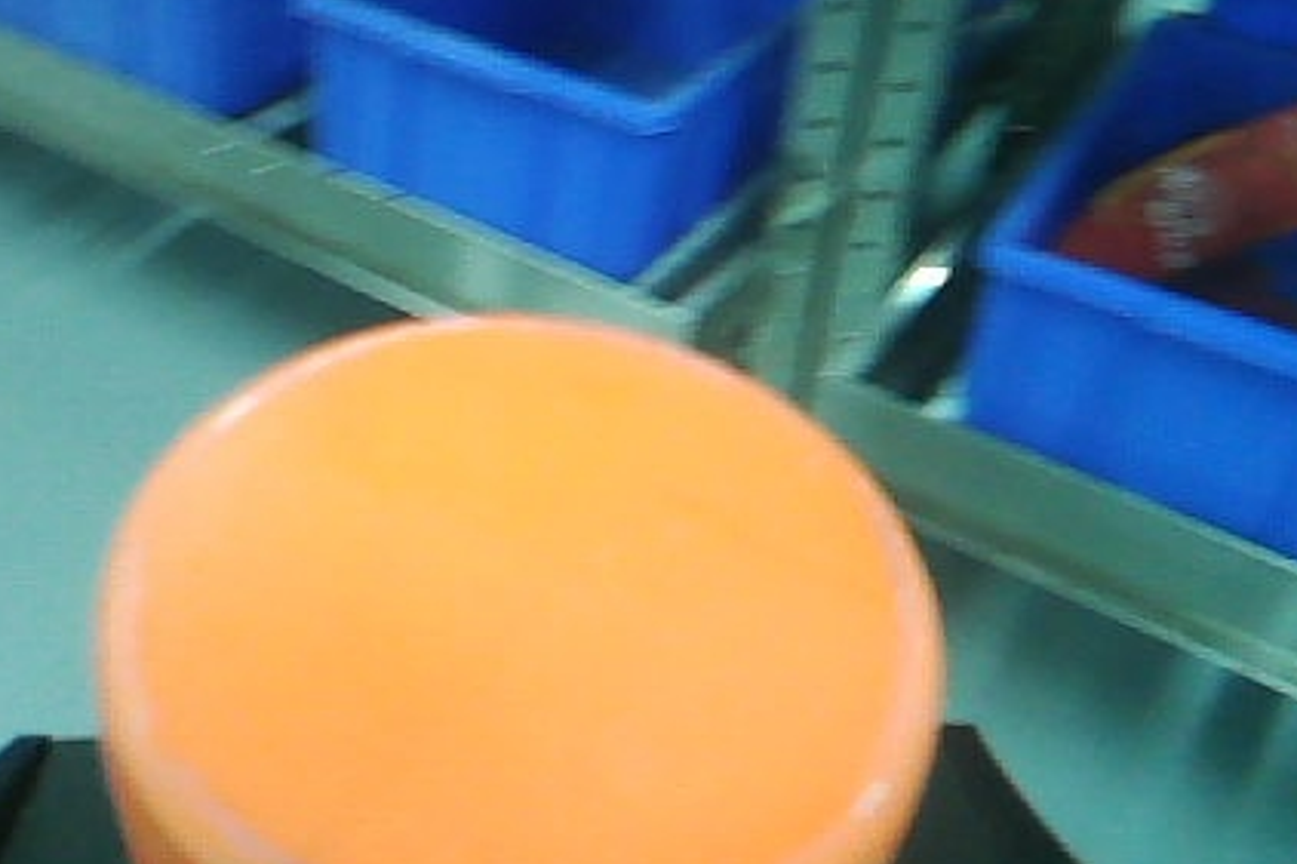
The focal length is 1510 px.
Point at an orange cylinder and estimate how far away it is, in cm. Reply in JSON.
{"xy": [520, 711], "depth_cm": 8.8}
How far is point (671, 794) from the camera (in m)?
0.084
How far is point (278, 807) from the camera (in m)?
0.082
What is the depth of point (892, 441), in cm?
120.6
